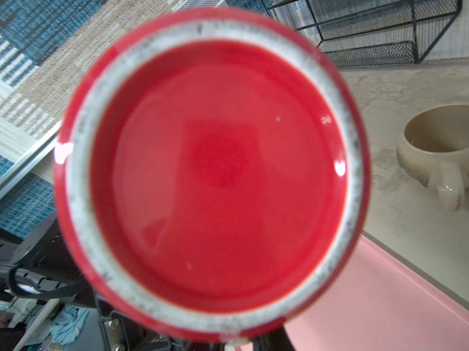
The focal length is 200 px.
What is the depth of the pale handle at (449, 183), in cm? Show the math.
Real span ≈ 5.5 cm
Opposite edges: (447, 162), (453, 210)
Span in the image = √((453 − 447)² + (210 − 162)²) = 48 px
Depth = focal length × real span ÷ span in the image = 200 × 5.5 ÷ 48 = 22.9 cm
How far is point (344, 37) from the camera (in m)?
0.55
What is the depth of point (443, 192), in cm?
24.6
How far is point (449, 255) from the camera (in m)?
0.25
